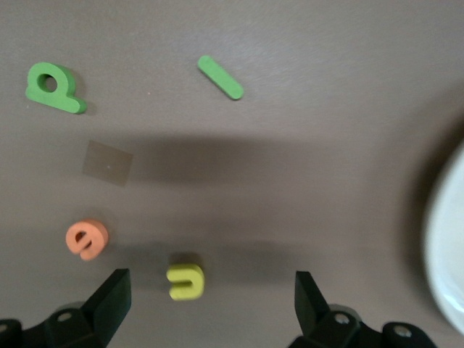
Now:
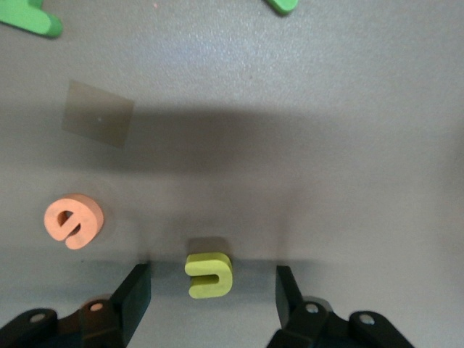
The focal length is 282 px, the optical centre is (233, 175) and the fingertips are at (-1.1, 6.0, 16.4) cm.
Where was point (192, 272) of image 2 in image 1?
[172, 279]
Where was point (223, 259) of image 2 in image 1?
[196, 269]
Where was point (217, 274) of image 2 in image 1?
[191, 280]
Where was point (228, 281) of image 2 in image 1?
[199, 286]
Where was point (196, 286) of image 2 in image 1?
[175, 289]
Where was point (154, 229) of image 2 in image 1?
[146, 244]
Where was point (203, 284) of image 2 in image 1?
[180, 288]
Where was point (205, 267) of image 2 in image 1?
[182, 275]
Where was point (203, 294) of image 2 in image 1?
[181, 296]
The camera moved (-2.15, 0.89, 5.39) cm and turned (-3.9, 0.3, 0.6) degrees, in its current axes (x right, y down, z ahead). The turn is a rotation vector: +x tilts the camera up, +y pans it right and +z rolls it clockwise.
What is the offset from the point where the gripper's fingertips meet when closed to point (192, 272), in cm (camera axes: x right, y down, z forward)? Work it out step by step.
In image 1: (172, 279)
Lens distortion: small
Corrected for the turn = (172, 279) rotated by (3.9, -0.3, -0.6) degrees = (173, 258)
Shift in x = 173 − 192 = -19 px
Pixels from centre = 173 − 233 = -60 px
Depth = (focal length × move right − pixels from centre × move ahead) ÷ shift = (282 × (-2.15) − (-60) × 5.39) ÷ (-19) = (-606.3 − (-323.4)) ÷ (-19) = -282.9 ÷ (-19) = 14.9 cm
Right of the camera = (x − centre x) × depth ÷ focal length = (192 − 233) × 14.9 ÷ 282 = -2.2 cm
Down from the camera = (y − centre y) × depth ÷ focal length = (272 − 175) × 14.9 ÷ 282 = 5.1 cm
From the fingertips = (right, down, depth) − fingertips = (-2.2, 5.1, 14.9) − (-1.1, 6.0, 16.4) = (-1.1, -0.9, -1.5) cm
Would closing now pinch that exact spot? yes
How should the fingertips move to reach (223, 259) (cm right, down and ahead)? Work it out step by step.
In image 1: (196, 269)
Lens distortion: small
Corrected for the turn = (196, 269) rotated by (3.9, -0.3, -0.6) degrees = (196, 249)
Shift in x = 196 − 223 = -27 px
Pixels from centre = 196 − 233 = -37 px
Depth = (focal length × move right − pixels from centre × move ahead) ÷ shift = (282 × (-2.15) − (-37) × 5.39) ÷ (-27) = (-606.3 − (-199.43)) ÷ (-27) = -406.87 ÷ (-27) = 15.1 cm
Right of the camera = (x − centre x) × depth ÷ focal length = (223 − 233) × 15.1 ÷ 282 = -0.5 cm
Down from the camera = (y − centre y) × depth ÷ focal length = (259 − 175) × 15.1 ÷ 282 = 4.5 cm
From the fingertips = (right, down, depth) − fingertips = (-0.5, 4.5, 15.1) − (-1.1, 6.0, 16.4) = (0.6, -1.5, -1.3) cm
Would closing now pinch that exact spot? maybe
